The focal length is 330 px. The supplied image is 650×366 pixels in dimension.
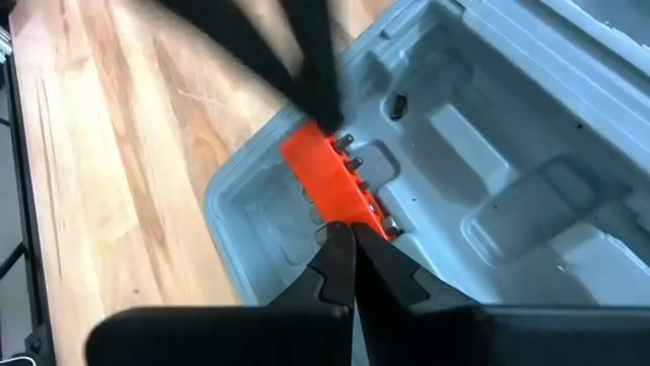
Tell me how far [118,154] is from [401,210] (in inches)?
6.50

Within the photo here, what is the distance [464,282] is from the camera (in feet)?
0.33

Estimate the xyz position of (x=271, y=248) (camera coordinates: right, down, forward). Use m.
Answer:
(-0.022, 0.026, 0.134)

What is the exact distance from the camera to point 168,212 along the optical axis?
163mm

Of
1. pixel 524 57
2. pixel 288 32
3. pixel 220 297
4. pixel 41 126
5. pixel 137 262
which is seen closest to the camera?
pixel 288 32

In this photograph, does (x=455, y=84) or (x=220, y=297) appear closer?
(x=455, y=84)

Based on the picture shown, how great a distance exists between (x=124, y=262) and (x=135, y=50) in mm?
124

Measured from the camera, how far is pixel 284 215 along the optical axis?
5.29 inches

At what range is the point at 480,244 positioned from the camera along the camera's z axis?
0.10 m

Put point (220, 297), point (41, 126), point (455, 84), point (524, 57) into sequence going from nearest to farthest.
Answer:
point (524, 57) → point (455, 84) → point (220, 297) → point (41, 126)

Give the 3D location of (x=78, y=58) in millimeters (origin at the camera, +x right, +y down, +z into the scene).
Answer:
(-168, -85, 222)

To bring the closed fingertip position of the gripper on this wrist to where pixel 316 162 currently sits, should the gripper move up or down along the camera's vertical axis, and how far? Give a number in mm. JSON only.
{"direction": "up", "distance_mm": 26}

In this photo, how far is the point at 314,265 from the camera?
7.4 centimetres

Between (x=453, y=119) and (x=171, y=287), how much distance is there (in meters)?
0.14

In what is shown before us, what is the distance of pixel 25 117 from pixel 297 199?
0.795 ft

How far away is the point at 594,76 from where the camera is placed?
8.4 cm

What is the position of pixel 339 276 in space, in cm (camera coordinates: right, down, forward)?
(0.3, 1.9, 6.9)

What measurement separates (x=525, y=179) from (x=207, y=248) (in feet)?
0.42

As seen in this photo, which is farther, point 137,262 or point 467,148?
point 137,262

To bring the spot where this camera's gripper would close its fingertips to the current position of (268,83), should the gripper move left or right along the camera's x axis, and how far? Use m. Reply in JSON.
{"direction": "left", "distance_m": 0.023}

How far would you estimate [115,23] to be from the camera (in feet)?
0.69

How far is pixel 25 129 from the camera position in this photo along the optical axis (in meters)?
0.24

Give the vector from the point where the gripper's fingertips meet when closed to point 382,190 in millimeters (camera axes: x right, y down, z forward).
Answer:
(9, -16, 5)

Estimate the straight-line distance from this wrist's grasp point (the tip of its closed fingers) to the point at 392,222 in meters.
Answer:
0.01

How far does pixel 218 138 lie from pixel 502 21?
12.1cm

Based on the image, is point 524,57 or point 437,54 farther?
point 437,54

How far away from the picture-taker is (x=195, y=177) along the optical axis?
15.8 cm
